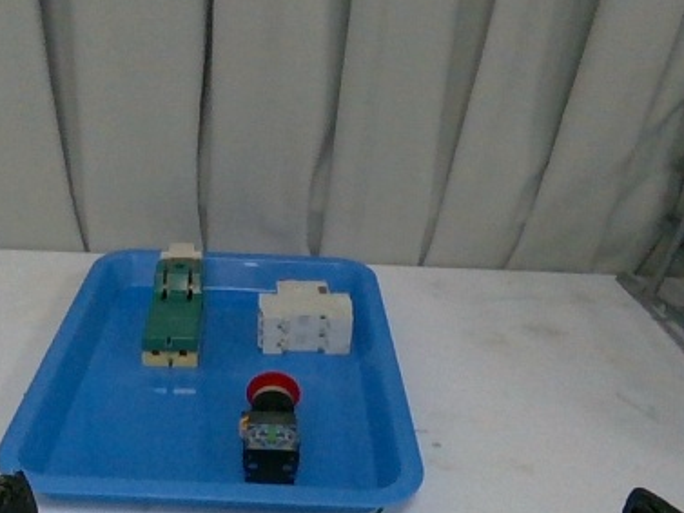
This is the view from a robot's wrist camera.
**Question:** point (185, 298) or point (639, 133) nearer to camera
**Answer:** point (185, 298)

**Question:** So how far away from us is point (632, 55) in this picture? In centimetres, please. Digits only.
**Answer:** 66.8

**Question:** Tell me the distance from the viewpoint to point (291, 329). In centimetres, please. Digits only.
**Answer:** 58.6

**Question:** What's the depth of point (476, 388) in this frame? In centimetres, please. Digits only.
**Answer:** 58.1

**Question:** Quick one: depth of point (77, 287)? In centimetres, please. Digits only.
**Answer:** 66.8

